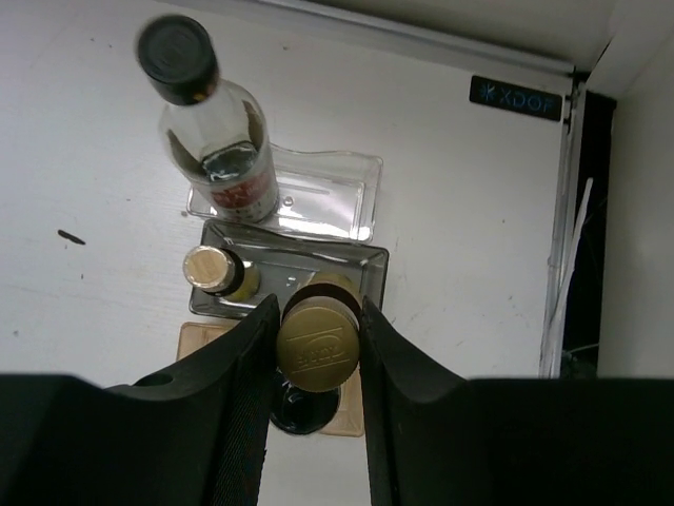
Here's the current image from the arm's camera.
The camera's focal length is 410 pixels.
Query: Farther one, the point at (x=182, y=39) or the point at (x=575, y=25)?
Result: the point at (x=575, y=25)
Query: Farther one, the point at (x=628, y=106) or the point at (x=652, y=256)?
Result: the point at (x=628, y=106)
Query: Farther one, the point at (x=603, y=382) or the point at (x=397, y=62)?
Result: the point at (x=397, y=62)
